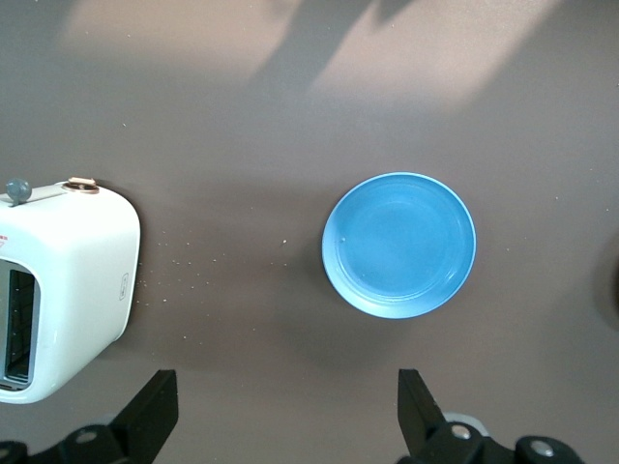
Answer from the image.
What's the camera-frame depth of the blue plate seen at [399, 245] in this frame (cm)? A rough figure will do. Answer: 51 cm
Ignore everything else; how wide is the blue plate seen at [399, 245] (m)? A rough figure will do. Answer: 0.20 m
